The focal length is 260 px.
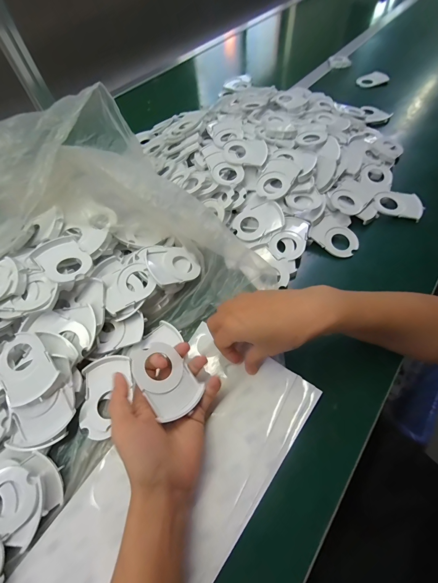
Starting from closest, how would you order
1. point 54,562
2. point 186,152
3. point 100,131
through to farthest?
point 54,562
point 100,131
point 186,152

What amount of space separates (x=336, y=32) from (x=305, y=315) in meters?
2.128

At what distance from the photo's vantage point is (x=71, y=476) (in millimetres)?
268

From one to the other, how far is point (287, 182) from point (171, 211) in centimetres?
19.8

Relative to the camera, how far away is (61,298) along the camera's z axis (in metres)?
0.336

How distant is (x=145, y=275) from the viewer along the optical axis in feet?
1.144

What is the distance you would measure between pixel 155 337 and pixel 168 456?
0.149 meters

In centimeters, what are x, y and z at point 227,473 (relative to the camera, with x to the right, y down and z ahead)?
(0.8, 18.4, 26.3)

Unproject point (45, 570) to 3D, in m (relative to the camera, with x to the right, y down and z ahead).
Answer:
(-0.154, 0.248, 0.231)

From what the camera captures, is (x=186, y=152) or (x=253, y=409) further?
(x=186, y=152)

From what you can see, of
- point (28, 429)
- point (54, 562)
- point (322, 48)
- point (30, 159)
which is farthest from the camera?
point (322, 48)

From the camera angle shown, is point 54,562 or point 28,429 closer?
point 54,562

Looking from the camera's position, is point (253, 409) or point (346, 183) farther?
point (346, 183)

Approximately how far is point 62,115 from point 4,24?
0.439 m

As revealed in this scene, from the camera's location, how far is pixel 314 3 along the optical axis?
4.894ft

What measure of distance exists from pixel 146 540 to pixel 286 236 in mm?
377

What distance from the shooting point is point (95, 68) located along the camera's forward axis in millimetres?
2035

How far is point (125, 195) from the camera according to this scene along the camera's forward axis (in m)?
0.353

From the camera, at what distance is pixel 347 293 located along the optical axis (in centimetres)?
26.7

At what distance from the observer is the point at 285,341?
24.7cm

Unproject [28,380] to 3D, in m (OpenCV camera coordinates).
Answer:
(-0.206, 0.096, 0.281)

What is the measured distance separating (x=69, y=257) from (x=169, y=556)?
327 millimetres

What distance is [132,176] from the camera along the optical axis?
34.6 cm
